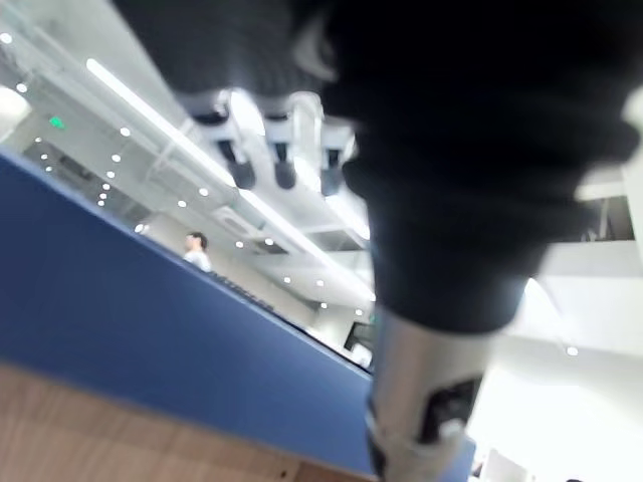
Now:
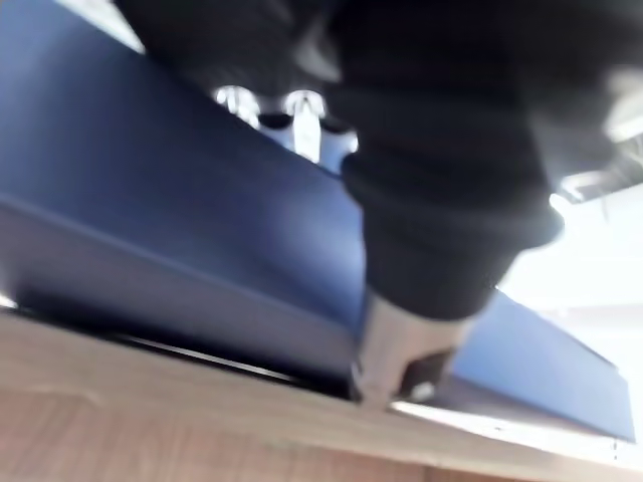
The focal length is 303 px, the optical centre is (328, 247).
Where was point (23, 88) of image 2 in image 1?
out of view
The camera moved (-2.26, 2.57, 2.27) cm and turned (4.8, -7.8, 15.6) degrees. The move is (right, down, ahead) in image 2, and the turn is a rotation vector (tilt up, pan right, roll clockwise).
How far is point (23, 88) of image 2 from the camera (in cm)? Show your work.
Same point in image 1: out of view, so can't triangulate
Depth by eye ~ 6.2 cm
